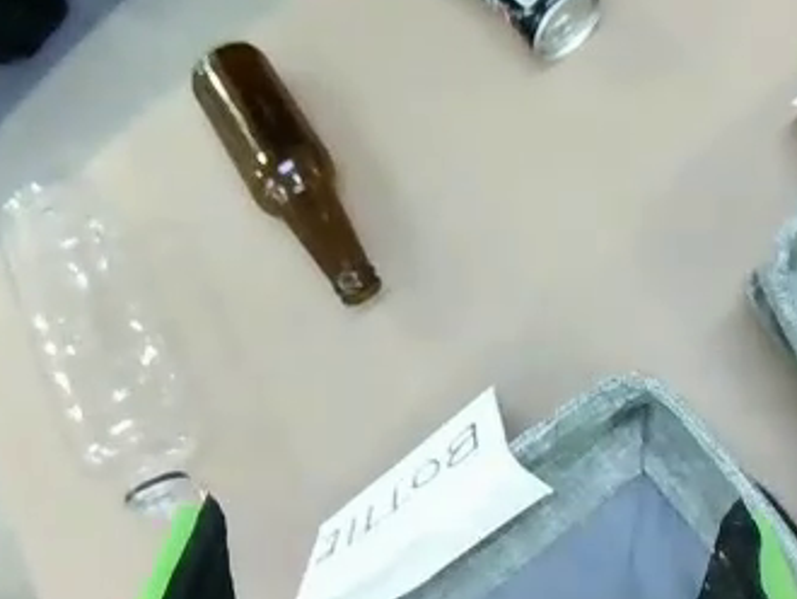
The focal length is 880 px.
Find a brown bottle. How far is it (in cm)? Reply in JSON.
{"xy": [283, 160], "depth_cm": 50.8}
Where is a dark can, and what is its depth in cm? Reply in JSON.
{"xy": [551, 6], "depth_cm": 47.2}
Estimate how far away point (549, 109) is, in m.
0.51
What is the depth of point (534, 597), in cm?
45.2
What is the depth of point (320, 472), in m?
0.51
